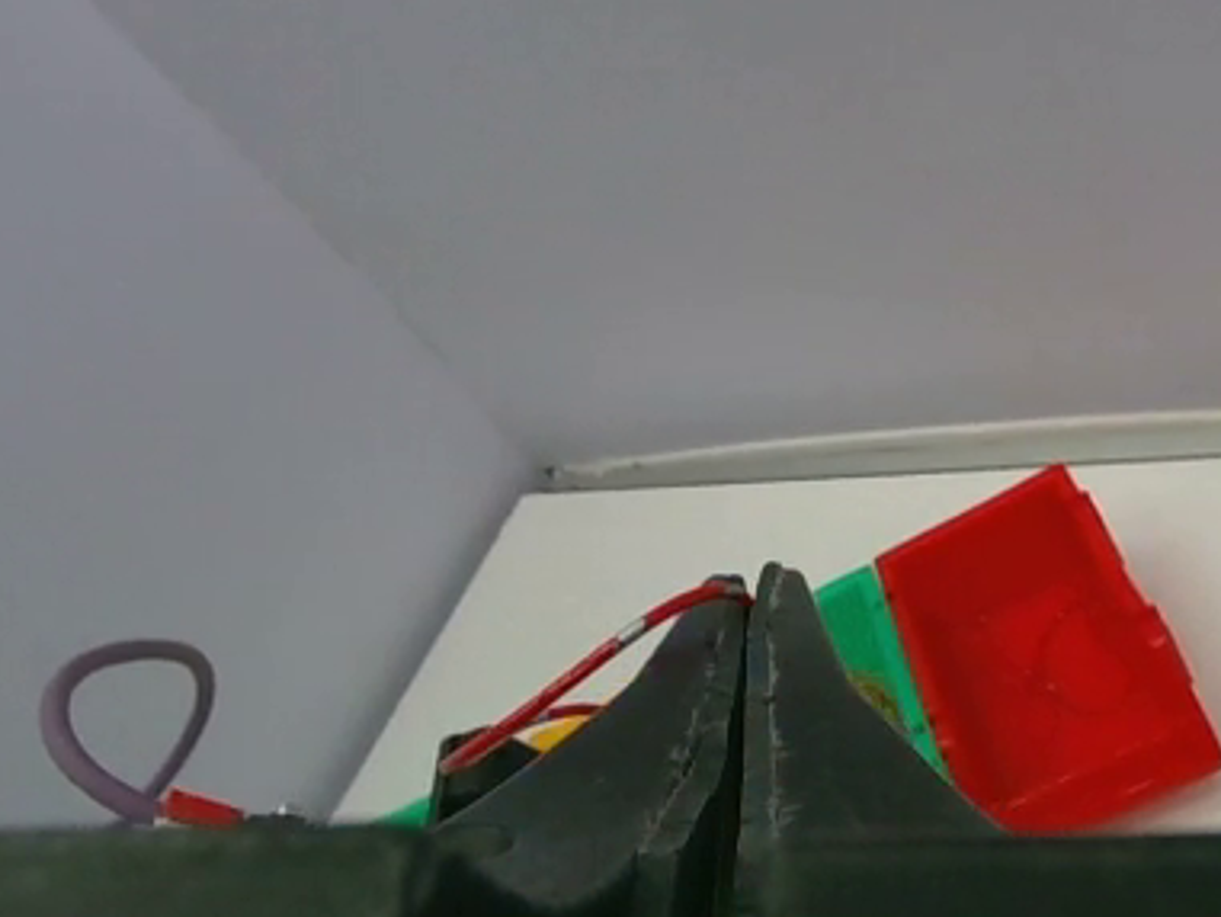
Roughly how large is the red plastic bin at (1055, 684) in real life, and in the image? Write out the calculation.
Physical span ≈ 17.9 cm
Edges: (972, 510), (1112, 816)
Apparent span = √((1112 − 972)² + (816 − 510)²) = 337 px
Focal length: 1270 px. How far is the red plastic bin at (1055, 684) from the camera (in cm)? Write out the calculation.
Depth = focal length × physical span ÷ apparent span = 1270 × 17.9 ÷ 337 = 67.5 cm
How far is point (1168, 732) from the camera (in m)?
0.591
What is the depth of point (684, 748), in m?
0.091
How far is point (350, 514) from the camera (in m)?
0.975
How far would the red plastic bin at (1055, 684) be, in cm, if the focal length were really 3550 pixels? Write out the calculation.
Depth = focal length × physical span ÷ apparent span = 3550 × 17.9 ÷ 337 = 188.6 cm
